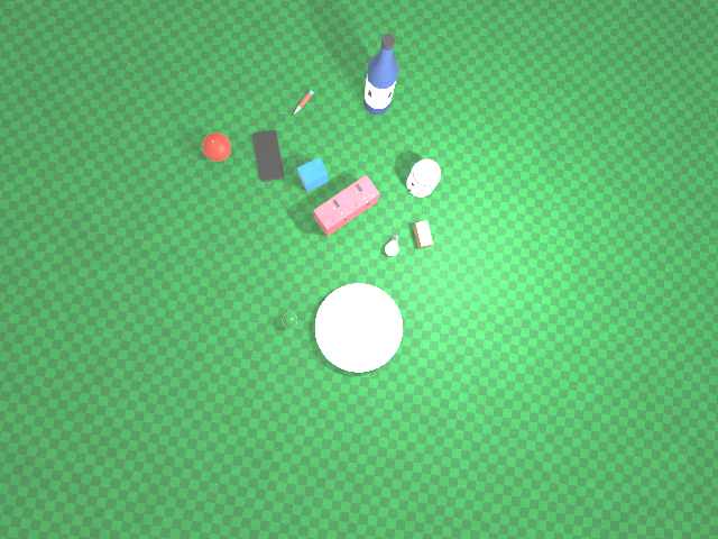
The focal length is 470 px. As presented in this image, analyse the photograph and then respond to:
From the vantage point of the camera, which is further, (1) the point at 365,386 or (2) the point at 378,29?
(2) the point at 378,29

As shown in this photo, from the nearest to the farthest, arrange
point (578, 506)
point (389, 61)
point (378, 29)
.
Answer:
point (389, 61)
point (578, 506)
point (378, 29)

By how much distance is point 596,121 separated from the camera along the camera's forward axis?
4.554 ft

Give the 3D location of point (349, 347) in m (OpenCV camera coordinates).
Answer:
(-0.026, 0.209, 1.270)

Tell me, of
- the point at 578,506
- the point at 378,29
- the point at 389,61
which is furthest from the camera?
the point at 378,29

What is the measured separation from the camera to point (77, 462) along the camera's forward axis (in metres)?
1.206

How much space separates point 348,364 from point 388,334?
0.134m

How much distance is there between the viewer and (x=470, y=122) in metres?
1.368

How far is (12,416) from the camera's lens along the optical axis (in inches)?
47.69

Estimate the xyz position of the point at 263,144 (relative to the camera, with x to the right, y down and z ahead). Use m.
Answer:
(-0.267, -0.348, 1.322)

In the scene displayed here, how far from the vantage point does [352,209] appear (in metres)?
1.229

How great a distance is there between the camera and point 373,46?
1.382 meters

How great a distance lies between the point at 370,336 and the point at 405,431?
0.874ft

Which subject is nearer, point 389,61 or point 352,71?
point 389,61

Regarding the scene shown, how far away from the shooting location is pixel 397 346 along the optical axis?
49.54 inches

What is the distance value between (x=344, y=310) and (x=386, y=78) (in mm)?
601

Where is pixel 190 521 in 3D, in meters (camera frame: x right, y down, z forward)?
(-0.428, 0.638, 1.202)

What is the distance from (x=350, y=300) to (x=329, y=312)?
0.218ft

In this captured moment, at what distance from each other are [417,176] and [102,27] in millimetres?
995

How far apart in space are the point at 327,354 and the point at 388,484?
14.73 inches

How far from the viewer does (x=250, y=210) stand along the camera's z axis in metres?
1.306

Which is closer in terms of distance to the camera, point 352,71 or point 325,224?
point 325,224

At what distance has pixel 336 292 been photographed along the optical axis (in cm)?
126.8
